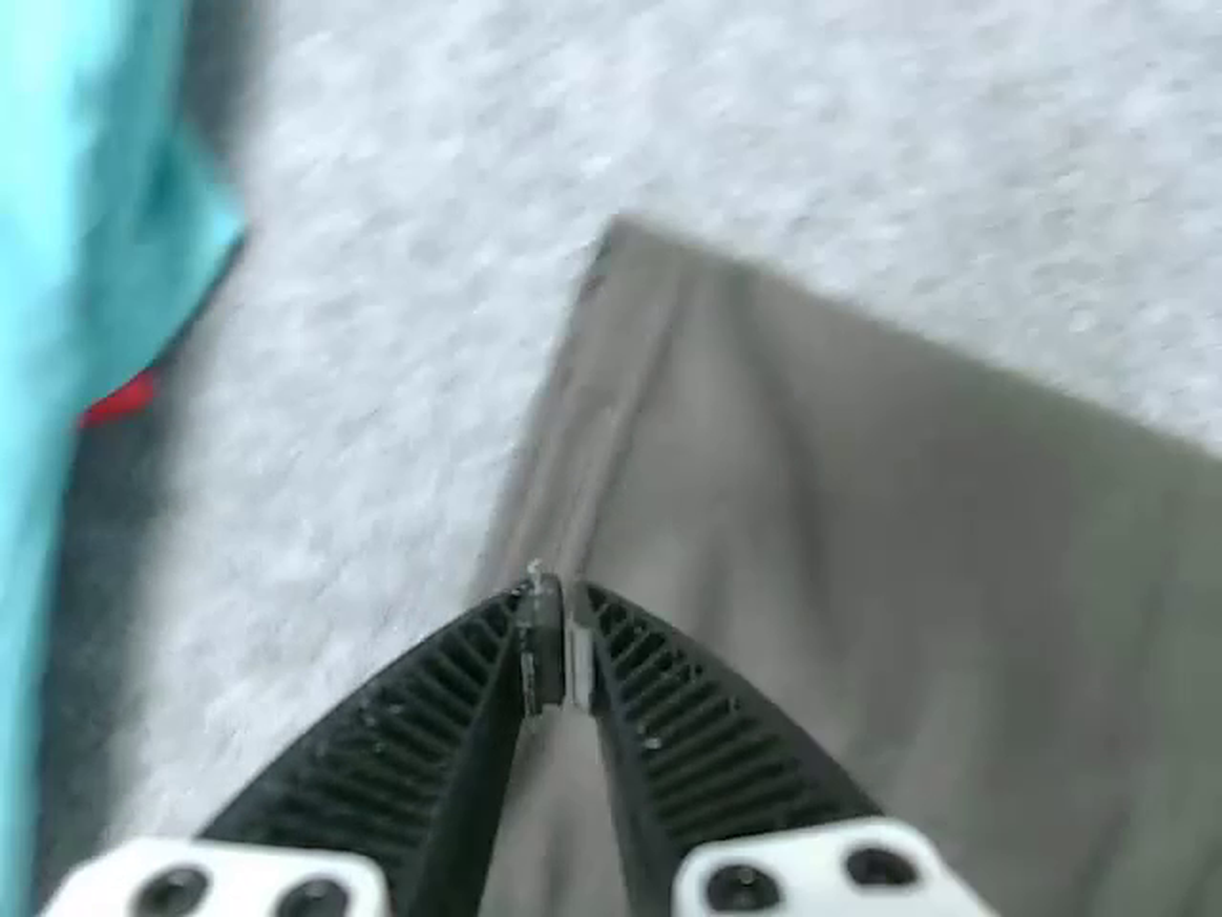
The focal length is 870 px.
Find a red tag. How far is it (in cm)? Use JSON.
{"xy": [121, 400], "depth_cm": 19.2}
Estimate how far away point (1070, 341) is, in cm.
22.6
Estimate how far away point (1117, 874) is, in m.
0.220
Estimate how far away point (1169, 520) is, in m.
0.226
